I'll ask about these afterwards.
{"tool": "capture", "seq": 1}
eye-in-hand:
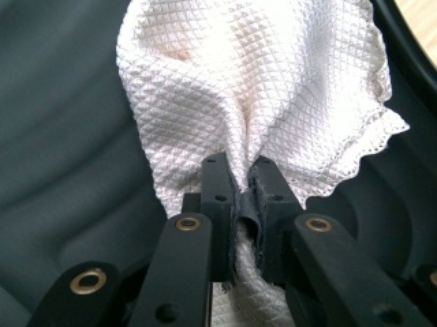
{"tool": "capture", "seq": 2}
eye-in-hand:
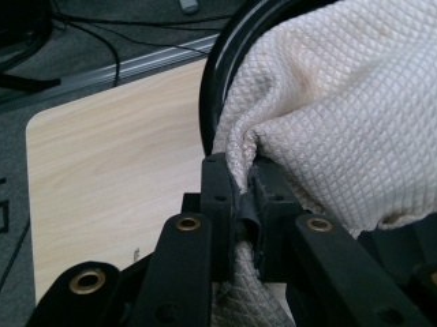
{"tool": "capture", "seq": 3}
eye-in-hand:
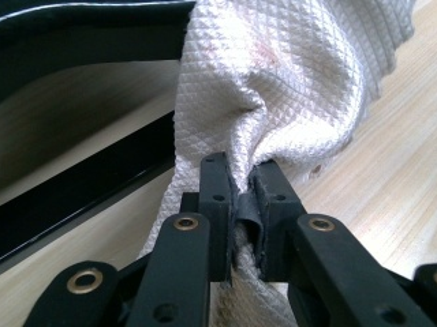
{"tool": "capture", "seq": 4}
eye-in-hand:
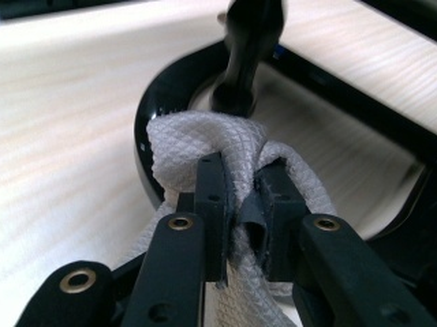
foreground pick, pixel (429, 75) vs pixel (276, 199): pixel (276, 199)
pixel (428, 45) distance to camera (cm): 42.8
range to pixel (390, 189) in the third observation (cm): 19.4
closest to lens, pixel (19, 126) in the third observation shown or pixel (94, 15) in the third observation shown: pixel (94, 15) in the third observation shown
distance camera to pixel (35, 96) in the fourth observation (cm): 23.3
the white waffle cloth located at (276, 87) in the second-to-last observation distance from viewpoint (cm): 9.2
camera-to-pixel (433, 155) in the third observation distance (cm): 21.0
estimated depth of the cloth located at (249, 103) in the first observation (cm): 10.2
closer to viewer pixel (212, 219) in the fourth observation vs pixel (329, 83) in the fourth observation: pixel (212, 219) in the fourth observation
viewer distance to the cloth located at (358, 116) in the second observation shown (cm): 9.9
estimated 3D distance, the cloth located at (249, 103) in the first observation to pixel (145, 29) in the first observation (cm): 4.6
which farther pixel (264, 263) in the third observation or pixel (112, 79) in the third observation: pixel (112, 79) in the third observation
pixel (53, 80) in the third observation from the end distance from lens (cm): 117.4
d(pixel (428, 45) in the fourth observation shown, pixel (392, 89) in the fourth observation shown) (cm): 16.3
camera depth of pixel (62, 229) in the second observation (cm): 31.9
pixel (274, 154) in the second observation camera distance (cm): 10.2
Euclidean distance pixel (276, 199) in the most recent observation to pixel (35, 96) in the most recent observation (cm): 23.5
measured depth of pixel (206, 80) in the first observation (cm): 10.0
